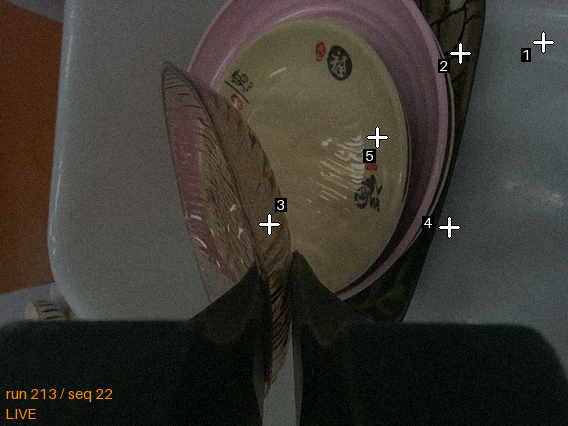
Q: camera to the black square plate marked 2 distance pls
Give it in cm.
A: 17.3
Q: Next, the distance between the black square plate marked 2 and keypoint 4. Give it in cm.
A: 9.4
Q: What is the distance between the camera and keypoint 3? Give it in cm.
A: 12.0
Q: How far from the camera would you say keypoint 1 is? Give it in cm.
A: 17.0
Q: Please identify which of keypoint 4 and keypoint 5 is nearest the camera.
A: keypoint 5
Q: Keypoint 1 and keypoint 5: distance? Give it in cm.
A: 9.7
